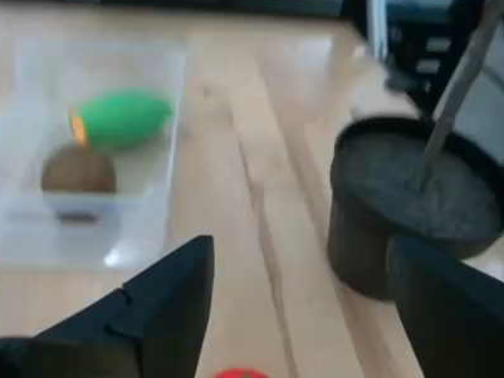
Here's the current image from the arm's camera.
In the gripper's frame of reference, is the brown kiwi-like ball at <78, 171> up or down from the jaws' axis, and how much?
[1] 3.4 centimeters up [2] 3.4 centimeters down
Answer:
2
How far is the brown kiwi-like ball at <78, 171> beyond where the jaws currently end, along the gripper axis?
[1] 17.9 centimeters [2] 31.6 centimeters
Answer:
1
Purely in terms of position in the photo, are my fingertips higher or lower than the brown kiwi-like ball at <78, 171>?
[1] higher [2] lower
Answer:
2
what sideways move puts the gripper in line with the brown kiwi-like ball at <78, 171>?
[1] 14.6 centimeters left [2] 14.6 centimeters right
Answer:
1
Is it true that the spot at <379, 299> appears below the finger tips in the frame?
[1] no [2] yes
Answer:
2
